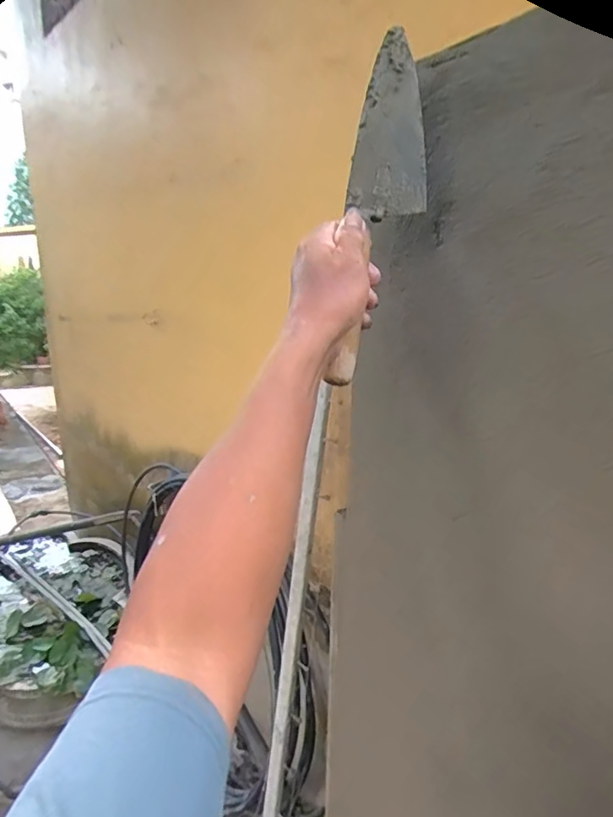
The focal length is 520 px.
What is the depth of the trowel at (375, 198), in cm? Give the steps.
Edges: (391, 27), (353, 378)
True size: about 32.0 cm
Size in the image = sqrt((391 - 353)^2 + (378 - 27)^2) = 353 px
Depth = focal length * true size / size in the image = 520 * 32.0 / 353 = 47.1 cm
